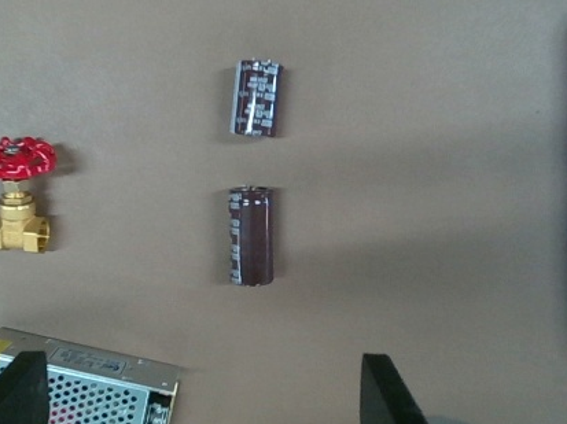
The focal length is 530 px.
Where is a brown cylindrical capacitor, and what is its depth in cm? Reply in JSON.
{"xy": [250, 203], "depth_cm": 33.5}
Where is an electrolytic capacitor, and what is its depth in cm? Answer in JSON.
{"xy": [256, 87], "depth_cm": 32.7}
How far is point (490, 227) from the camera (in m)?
0.363
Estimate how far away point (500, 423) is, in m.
0.376
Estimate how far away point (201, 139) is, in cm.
35.9
